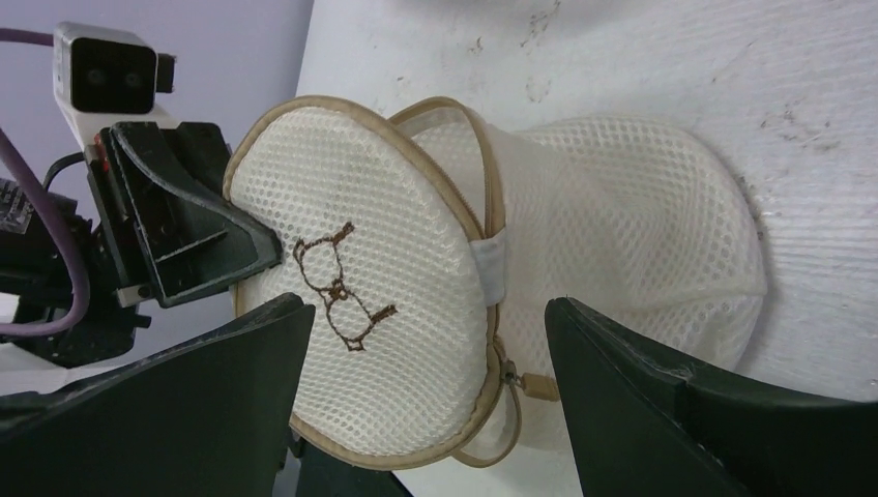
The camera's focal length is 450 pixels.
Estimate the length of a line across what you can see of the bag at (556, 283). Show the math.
Real size ≈ 23.7 cm
Edge pixels: (239, 283), (765, 283)
Size in the image = 765 - 239 = 526 px
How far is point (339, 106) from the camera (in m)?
0.169
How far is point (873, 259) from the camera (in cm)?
15.1
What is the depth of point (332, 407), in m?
0.210
